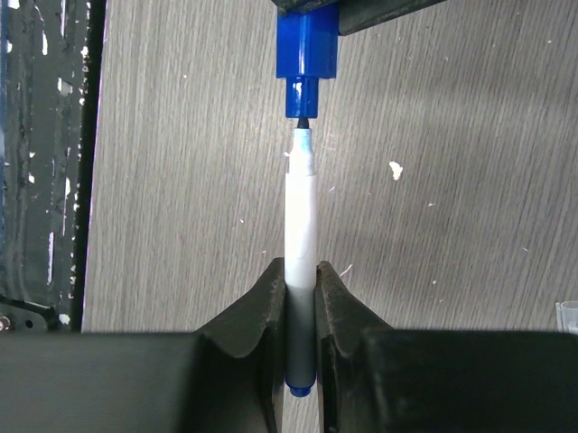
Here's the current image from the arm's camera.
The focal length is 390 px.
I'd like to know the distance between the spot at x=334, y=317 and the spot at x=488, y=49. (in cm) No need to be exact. Around 18 cm, point to point.
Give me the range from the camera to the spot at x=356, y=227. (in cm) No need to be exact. Its depth is about 23 cm.
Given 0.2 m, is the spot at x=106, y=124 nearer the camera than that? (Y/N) N.
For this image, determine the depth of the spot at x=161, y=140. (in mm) 248 mm or so.
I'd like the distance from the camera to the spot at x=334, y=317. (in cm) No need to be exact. Estimated at 9 cm.
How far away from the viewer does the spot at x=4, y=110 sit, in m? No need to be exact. 0.27 m from the camera.
